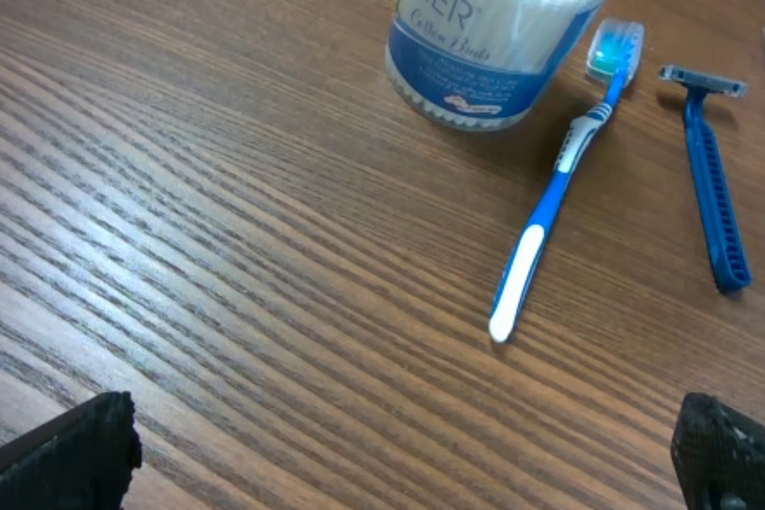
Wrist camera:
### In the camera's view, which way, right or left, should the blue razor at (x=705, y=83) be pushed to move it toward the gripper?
left

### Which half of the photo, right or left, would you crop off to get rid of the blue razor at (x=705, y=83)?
right

